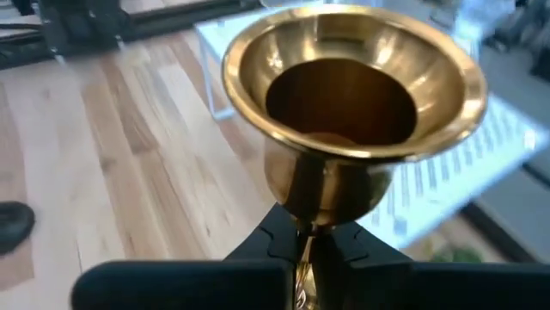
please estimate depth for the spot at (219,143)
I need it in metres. 0.418
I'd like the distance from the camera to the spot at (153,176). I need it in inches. 14.8
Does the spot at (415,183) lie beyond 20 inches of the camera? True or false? false
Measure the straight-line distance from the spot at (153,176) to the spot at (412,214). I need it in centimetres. 31.7
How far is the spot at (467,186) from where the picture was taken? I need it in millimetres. 218
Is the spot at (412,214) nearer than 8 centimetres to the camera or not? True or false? false
